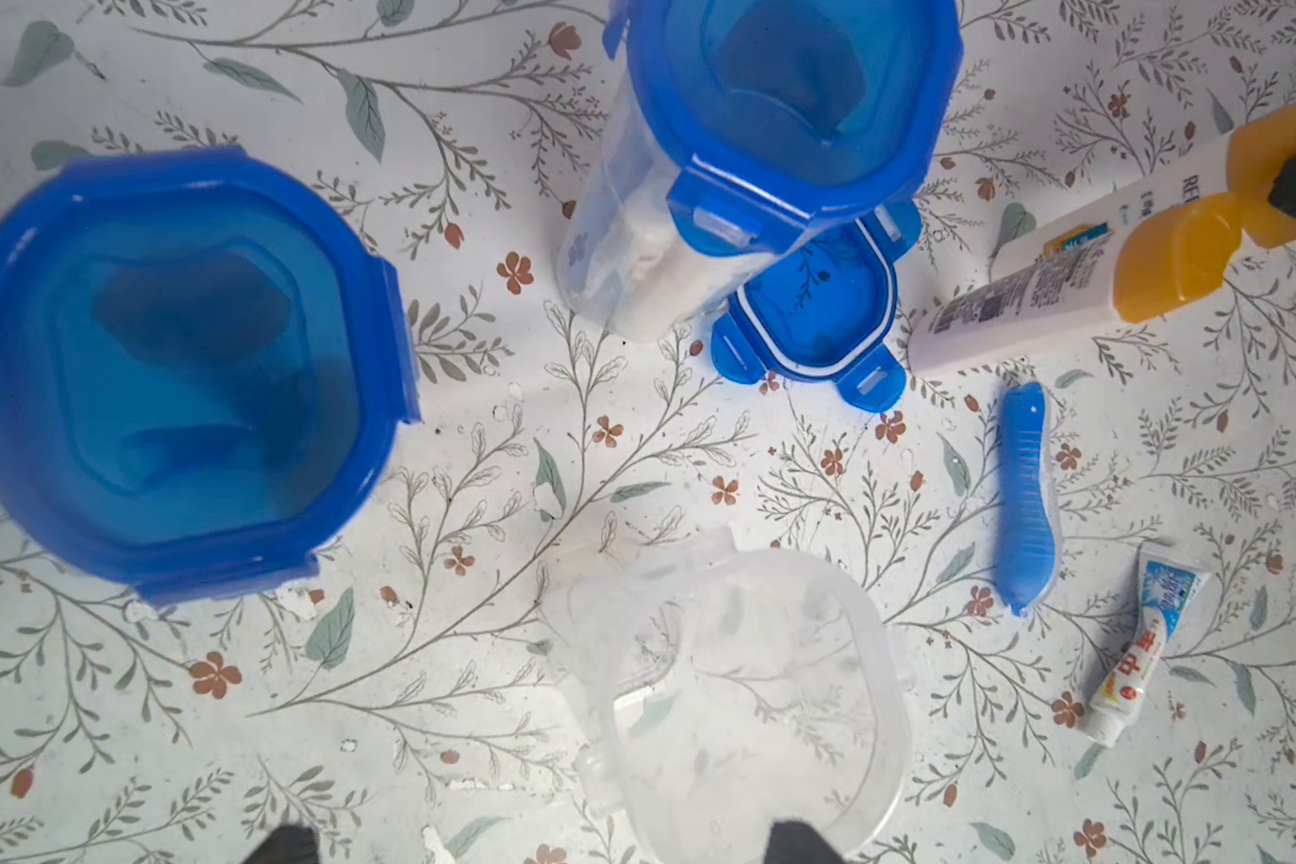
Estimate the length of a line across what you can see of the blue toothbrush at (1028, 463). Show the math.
Real size ≈ 10.4 cm
Opposite edges: (1025, 612), (1031, 383)
Size in the image = √((1031 − 1025)² + (612 − 383)²) = 229 px
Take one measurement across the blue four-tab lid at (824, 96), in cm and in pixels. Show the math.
Real size ≈ 8.0 cm
Opposite edges: (636, 96), (950, 96)
Size in the image = 950 − 636 = 314 px
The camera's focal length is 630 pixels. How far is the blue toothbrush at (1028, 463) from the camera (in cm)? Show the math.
Distance = focal length × real size / size in the image = 630 × 10.4 / 229 = 28.6 cm
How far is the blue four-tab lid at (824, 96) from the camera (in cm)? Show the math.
Distance = focal length × real size / size in the image = 630 × 8.0 / 314 = 16.1 cm
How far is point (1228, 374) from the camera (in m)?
0.340
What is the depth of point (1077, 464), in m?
0.326
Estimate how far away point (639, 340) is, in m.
0.282
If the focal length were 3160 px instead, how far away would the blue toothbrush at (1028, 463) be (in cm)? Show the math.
Distance = focal length × real size / size in the image = 3160 × 10.4 / 229 = 143.5 cm
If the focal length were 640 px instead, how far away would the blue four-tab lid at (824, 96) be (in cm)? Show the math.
Distance = focal length × real size / size in the image = 640 × 8.0 / 314 = 16.3 cm
